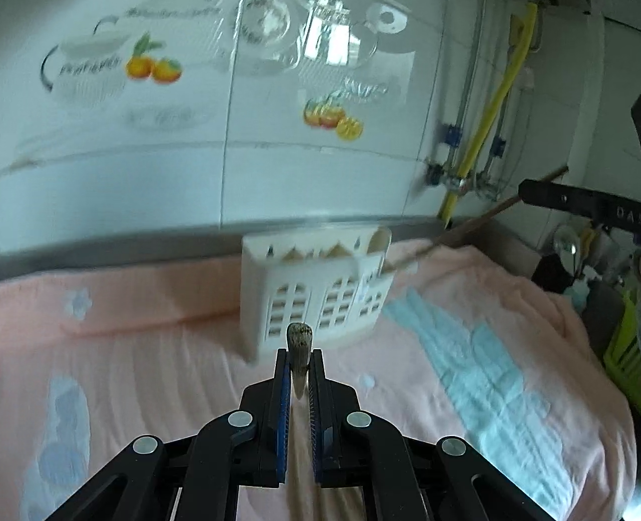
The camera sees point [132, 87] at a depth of 25 centimeters.
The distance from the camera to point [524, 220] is 63 centimeters.
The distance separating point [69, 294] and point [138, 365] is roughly 13 centimeters.
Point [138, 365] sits 30 centimeters from the camera.
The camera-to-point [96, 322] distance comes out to 31 centimeters.
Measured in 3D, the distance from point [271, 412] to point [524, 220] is 76 centimeters.
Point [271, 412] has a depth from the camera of 8 centimeters.
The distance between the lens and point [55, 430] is 19 centimeters.
